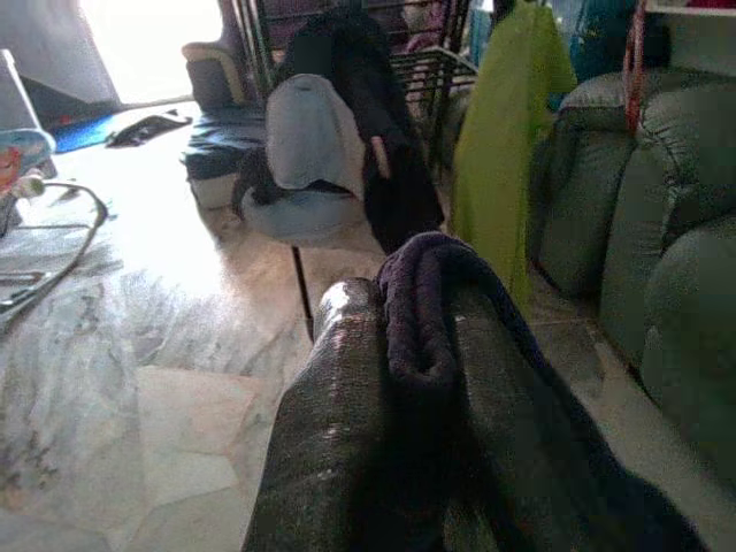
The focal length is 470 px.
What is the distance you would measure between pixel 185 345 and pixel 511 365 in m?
1.22

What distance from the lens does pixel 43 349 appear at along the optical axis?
46.75 inches

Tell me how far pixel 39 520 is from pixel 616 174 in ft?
4.15

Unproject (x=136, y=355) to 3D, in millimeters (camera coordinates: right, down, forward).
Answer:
(-582, 201, 1149)

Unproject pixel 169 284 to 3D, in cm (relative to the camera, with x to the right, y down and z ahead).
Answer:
(-59.6, 3.0, 137.2)

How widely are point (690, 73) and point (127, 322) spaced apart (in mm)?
1427

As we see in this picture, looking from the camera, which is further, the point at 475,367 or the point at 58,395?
the point at 58,395

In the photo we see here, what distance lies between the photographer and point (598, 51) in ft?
3.25

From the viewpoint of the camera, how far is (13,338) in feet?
4.02

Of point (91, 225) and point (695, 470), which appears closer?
point (695, 470)

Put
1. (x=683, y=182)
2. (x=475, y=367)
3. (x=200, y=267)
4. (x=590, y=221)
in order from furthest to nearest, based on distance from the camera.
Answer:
(x=200, y=267), (x=590, y=221), (x=683, y=182), (x=475, y=367)

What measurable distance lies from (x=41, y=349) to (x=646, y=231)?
141.4 cm

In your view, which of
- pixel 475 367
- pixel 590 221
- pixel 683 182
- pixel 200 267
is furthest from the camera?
pixel 200 267

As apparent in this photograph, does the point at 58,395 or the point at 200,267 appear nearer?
the point at 58,395

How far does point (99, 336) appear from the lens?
1.21 meters

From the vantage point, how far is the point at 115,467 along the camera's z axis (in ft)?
3.00

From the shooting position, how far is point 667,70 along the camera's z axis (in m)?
0.95

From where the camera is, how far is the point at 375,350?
65 mm

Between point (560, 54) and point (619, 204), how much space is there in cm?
34.4

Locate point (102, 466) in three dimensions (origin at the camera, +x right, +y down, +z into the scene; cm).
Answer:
(-53.2, 37.9, 91.8)

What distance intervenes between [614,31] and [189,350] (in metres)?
1.20

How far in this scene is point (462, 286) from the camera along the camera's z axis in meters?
0.08

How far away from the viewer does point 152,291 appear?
4.420 ft
